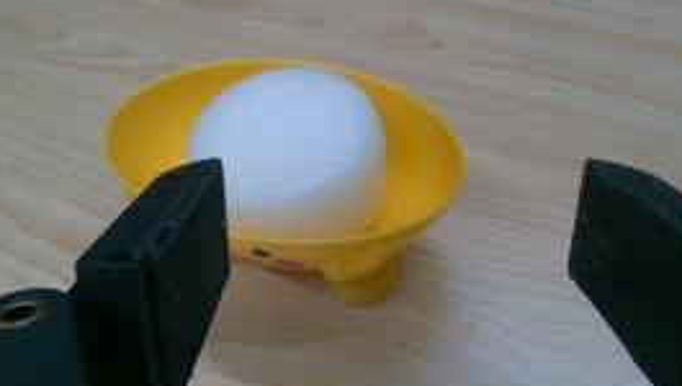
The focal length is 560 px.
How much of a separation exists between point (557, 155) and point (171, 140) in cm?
15.9

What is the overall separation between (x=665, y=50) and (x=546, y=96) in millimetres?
68

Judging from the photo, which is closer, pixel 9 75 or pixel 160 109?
pixel 160 109

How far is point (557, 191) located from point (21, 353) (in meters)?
0.206

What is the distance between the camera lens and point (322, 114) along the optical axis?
176 millimetres

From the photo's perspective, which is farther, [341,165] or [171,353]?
[341,165]

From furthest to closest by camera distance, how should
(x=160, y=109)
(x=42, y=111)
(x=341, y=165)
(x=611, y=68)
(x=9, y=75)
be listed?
(x=9, y=75) > (x=42, y=111) > (x=611, y=68) > (x=160, y=109) > (x=341, y=165)

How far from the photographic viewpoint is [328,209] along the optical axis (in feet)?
0.551

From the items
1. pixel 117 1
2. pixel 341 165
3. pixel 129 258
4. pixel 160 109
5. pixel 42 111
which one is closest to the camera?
pixel 129 258

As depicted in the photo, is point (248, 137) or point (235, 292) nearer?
point (248, 137)

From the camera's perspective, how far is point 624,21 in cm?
28.4

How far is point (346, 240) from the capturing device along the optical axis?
15.8 centimetres

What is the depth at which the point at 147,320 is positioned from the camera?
7.4 cm

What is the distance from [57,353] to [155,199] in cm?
3.2

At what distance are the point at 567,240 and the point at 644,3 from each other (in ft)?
0.528

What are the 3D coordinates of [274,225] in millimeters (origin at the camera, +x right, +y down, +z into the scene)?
(-20, 9, 167)

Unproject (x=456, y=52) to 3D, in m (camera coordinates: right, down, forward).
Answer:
(0.060, -0.072, 0.284)

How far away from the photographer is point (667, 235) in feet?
0.260

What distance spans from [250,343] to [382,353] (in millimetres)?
48

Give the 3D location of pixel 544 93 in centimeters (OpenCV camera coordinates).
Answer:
(9.6, -4.7, 26.0)

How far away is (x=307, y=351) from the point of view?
0.199 meters

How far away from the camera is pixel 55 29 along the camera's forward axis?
0.340 metres

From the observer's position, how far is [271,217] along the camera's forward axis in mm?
166
